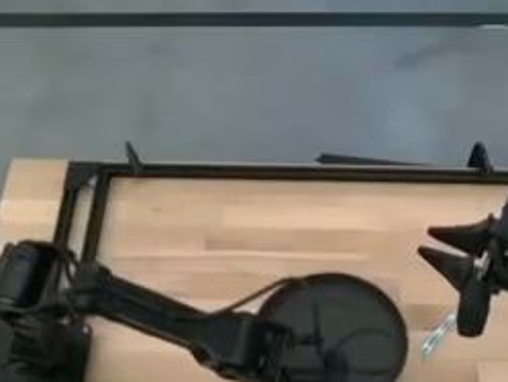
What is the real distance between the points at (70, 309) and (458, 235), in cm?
44.9
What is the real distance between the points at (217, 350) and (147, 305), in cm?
9.2
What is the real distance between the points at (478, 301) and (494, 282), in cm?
6.5
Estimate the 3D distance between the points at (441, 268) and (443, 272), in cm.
0.6
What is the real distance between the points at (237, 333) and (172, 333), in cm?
7.7
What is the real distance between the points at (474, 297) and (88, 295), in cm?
40.5
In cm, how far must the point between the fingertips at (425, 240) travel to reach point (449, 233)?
3.0
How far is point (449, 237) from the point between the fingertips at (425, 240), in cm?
3.1
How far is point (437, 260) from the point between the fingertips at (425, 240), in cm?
3.8
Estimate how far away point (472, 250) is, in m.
0.799
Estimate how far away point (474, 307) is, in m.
0.694
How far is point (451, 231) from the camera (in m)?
0.785
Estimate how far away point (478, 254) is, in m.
0.801
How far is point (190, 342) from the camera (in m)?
0.726
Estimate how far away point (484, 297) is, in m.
0.702
